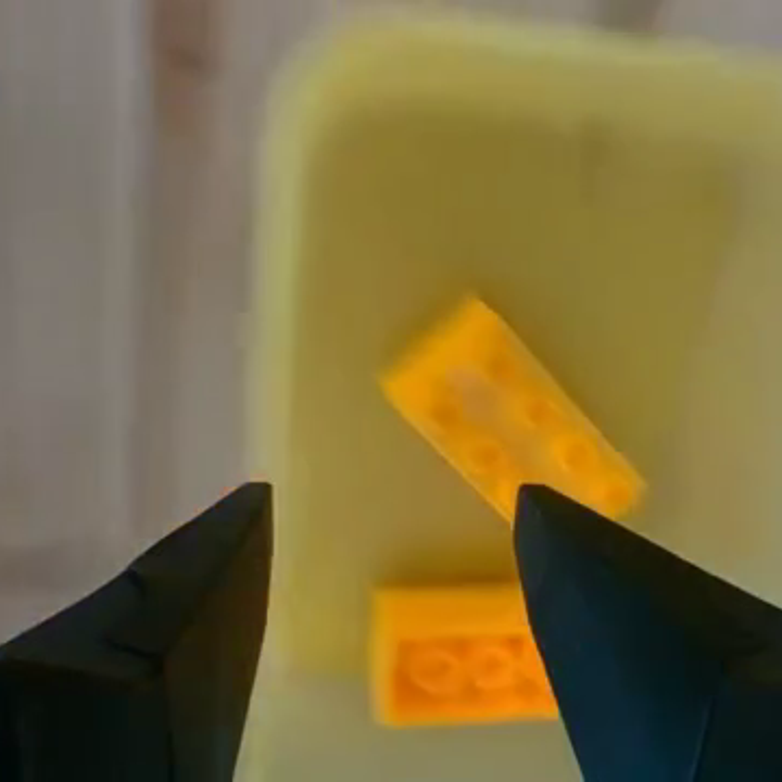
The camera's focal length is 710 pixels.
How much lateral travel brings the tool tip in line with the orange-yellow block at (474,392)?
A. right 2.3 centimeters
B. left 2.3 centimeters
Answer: A
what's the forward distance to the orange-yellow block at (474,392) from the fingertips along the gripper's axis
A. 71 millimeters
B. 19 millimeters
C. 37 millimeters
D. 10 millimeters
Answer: A
